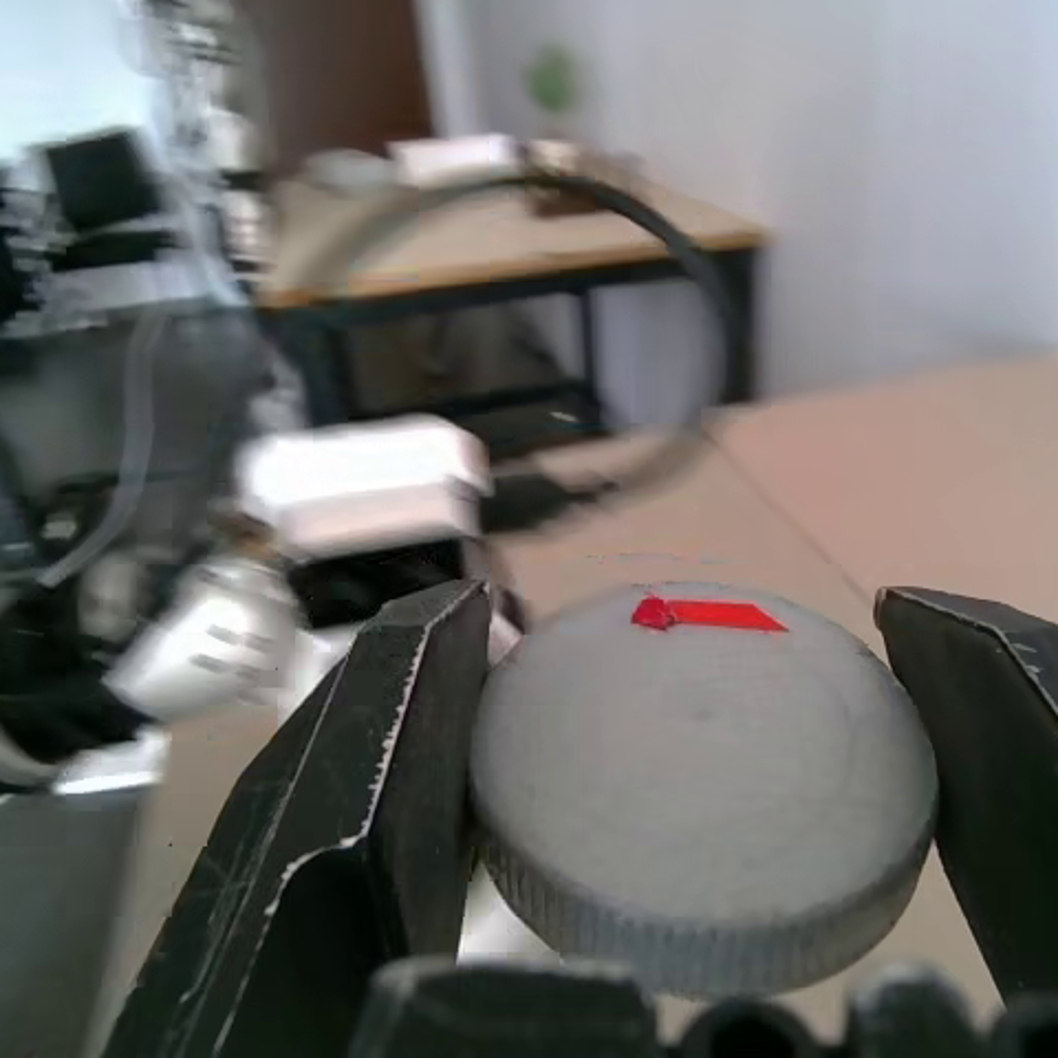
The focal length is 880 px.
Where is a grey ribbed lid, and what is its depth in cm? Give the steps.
Position in the image: (706, 799)
Opposite edges: (474, 790), (935, 790)
Size in the image = 935 − 474 = 461 px
Real size ≈ 4.3 cm
Distance = focal length × real size ÷ size in the image = 880 × 4.3 ÷ 461 = 8.2 cm
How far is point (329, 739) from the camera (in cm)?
6.6
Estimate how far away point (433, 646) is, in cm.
7.8
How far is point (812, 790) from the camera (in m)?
0.080
